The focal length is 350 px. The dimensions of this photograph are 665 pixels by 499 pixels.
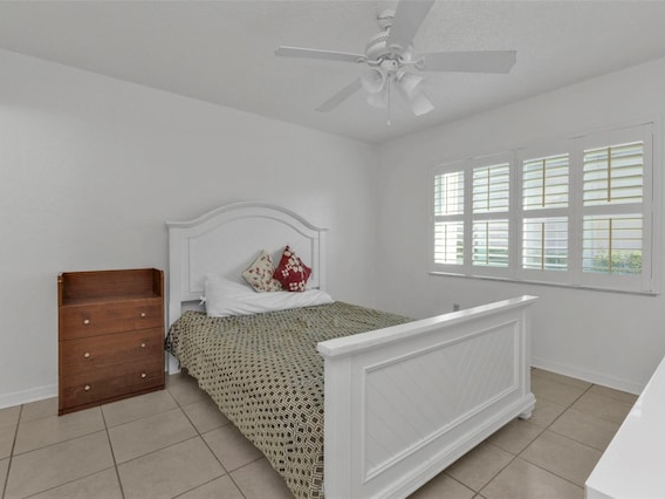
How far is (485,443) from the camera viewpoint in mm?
2014

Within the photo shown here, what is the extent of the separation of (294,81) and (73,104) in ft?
5.57

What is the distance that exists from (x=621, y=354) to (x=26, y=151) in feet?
15.4

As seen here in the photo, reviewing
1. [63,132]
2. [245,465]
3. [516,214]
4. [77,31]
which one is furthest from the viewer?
[516,214]

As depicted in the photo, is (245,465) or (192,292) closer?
(245,465)

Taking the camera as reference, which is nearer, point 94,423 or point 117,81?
point 94,423

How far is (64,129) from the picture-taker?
8.54 feet

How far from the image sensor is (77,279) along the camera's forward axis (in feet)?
8.63

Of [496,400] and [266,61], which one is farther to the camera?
[266,61]

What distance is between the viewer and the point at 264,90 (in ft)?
9.82

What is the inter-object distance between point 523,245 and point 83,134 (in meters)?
3.86

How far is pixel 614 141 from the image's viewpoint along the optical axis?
270 centimetres

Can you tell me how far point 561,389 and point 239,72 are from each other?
11.5ft

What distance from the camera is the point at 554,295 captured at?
3063mm

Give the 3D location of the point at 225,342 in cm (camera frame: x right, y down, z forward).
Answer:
(-69, 60, 223)

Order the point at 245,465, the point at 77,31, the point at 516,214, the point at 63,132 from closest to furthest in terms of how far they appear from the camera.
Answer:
1. the point at 245,465
2. the point at 77,31
3. the point at 63,132
4. the point at 516,214

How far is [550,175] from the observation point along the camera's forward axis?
3.06 meters

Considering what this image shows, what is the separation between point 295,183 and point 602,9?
281 cm

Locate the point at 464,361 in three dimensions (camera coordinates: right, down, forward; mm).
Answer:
(688, 584, 1816)

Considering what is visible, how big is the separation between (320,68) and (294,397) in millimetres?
2262

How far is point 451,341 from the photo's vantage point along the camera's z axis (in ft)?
5.65

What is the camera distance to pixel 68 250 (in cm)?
262

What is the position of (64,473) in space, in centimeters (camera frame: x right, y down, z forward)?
(-133, 111, 171)
